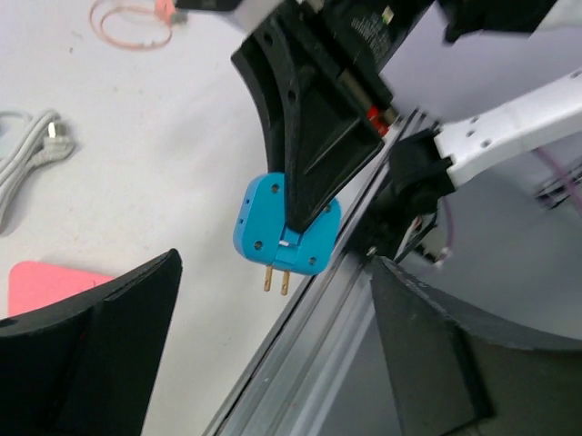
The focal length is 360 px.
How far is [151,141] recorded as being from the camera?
51.3cm

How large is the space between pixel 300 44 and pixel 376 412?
1.278 feet

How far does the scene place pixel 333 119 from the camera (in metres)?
0.221

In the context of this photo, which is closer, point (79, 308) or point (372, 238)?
point (79, 308)

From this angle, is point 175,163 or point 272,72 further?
point 175,163

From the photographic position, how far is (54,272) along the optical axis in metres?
0.349

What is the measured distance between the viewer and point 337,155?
22.6cm

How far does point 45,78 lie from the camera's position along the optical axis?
0.520 meters

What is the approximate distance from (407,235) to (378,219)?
49mm

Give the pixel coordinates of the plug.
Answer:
[259,221]

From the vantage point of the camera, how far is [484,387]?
0.063m

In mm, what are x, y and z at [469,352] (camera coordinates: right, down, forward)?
(35, 26, 68)

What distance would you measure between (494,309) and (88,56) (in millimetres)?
739

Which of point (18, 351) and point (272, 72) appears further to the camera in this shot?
point (272, 72)

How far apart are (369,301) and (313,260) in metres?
0.267

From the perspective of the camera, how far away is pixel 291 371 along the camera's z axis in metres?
0.402

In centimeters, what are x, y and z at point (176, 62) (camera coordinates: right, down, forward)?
(-19.5, -27.3, 61.0)

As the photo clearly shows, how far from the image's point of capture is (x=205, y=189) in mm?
496
